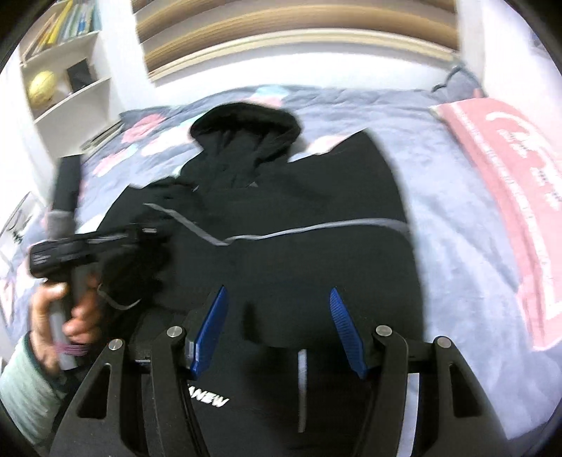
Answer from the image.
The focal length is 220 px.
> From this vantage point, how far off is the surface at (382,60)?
55.7 cm
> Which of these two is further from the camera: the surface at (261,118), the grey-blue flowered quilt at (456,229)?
The surface at (261,118)
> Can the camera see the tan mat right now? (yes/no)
No
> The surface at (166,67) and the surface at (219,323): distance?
110.9 cm
